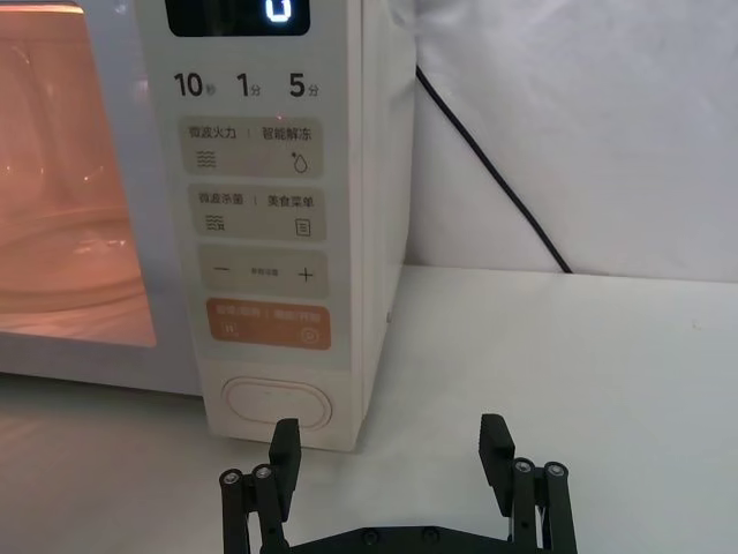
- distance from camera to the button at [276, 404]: 0.230 metres
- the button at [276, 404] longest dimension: 0.057 metres
